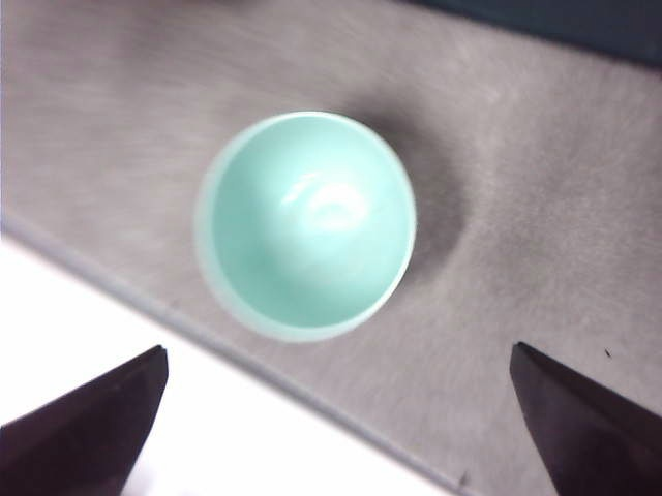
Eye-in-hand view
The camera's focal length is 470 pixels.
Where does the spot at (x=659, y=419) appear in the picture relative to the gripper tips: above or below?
below
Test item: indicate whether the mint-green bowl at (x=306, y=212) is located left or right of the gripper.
left
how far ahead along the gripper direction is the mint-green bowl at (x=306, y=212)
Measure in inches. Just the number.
7.3
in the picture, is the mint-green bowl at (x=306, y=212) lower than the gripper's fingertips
no
